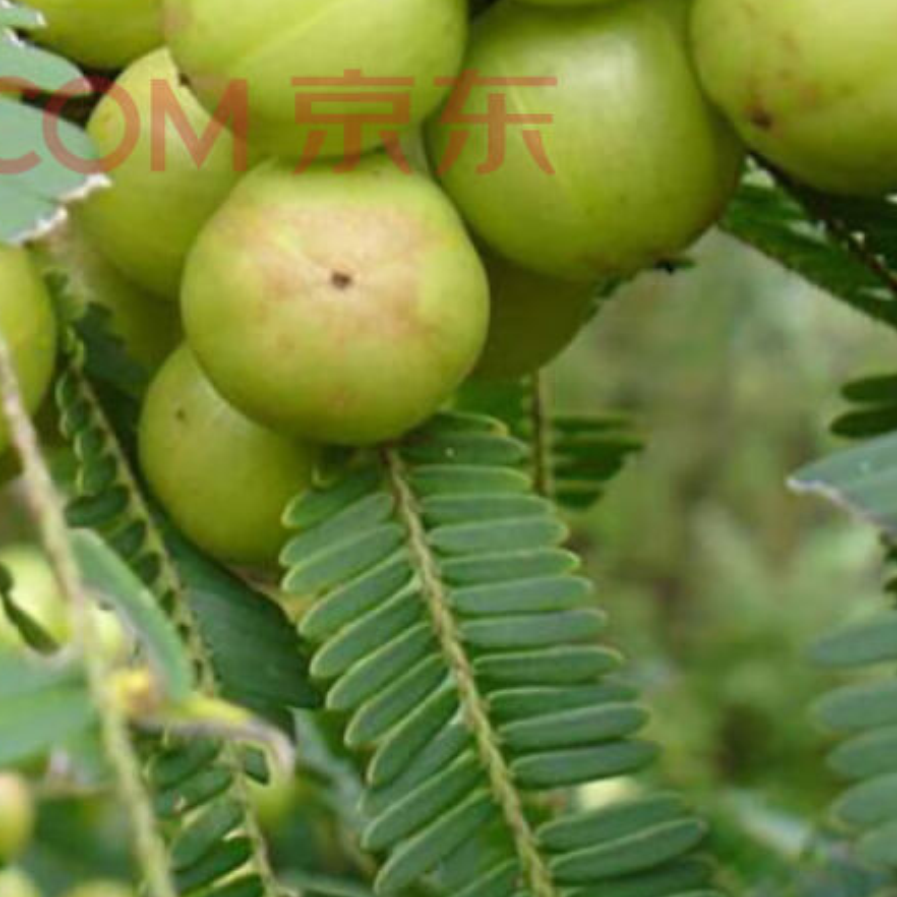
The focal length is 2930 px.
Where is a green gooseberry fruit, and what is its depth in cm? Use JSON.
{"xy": [336, 302], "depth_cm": 26.8}
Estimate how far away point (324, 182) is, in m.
0.27
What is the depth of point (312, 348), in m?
0.27
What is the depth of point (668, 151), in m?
0.27
